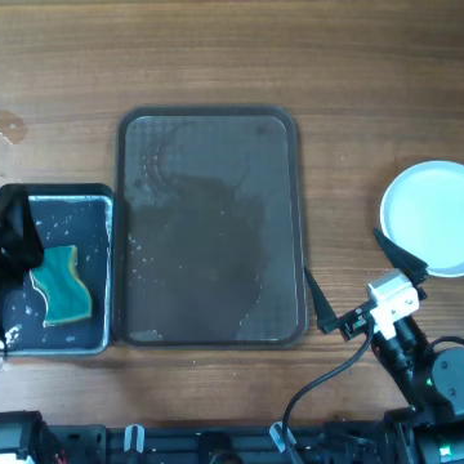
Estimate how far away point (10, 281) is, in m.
0.571
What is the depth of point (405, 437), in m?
0.645
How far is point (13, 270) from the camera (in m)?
0.571
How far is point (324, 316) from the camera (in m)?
0.687
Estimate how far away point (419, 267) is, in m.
0.678
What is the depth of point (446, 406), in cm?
59.1
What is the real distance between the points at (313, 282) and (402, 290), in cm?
11.1
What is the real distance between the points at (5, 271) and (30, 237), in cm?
4.8
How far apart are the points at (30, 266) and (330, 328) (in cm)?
34.4
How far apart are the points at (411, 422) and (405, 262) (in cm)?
17.9
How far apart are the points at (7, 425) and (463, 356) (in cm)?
51.3
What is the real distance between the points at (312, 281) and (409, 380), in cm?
15.4
